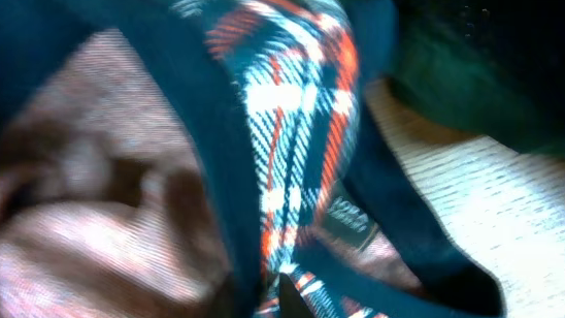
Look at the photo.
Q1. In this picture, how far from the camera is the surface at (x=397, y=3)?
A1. About 12.7 cm from the camera.

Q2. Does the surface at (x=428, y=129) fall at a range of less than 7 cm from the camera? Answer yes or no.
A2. No

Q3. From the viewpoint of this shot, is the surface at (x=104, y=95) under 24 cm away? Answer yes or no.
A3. Yes

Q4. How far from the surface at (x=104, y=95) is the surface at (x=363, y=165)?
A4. I get 11.2 cm.

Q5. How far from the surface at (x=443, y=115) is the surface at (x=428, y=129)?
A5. Around 1.2 cm.

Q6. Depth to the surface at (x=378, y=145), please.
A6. Somewhere near 15.3 cm.

